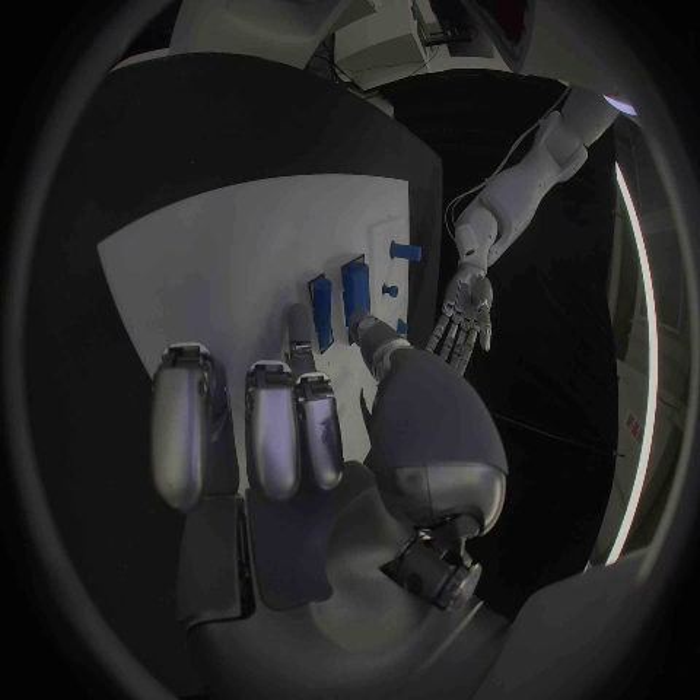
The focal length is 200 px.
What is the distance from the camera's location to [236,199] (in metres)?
0.10

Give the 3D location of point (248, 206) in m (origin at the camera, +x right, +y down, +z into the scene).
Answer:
(-0.062, -0.073, 0.103)

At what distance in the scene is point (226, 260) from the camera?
0.10 m

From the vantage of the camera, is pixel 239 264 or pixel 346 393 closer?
pixel 239 264

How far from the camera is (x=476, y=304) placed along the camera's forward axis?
0.31m

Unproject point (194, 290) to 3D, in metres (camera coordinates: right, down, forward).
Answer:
(-0.085, -0.026, 0.089)

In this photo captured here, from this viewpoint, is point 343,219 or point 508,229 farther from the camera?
point 508,229

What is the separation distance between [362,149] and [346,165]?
0.04m

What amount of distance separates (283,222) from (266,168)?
3.4 centimetres

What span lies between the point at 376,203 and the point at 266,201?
157mm

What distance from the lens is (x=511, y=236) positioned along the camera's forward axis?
0.29 metres

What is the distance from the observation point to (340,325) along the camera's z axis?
186 millimetres

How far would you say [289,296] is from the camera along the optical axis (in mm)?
147

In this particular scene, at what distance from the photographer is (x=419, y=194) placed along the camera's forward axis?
0.34 m

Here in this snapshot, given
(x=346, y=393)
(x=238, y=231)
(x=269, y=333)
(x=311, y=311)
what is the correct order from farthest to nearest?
(x=346, y=393) > (x=311, y=311) > (x=269, y=333) > (x=238, y=231)

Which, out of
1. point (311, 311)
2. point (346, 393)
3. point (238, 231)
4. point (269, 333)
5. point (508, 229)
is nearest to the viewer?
point (238, 231)

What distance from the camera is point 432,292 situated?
0.58 m

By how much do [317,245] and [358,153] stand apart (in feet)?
0.35

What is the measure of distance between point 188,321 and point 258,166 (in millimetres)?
90

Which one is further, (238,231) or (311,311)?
(311,311)

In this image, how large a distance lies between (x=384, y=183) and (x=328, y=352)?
196 millimetres

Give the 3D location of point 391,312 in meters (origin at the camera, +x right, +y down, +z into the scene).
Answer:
(0.075, -0.048, 0.311)

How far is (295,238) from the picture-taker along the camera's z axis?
0.14 metres
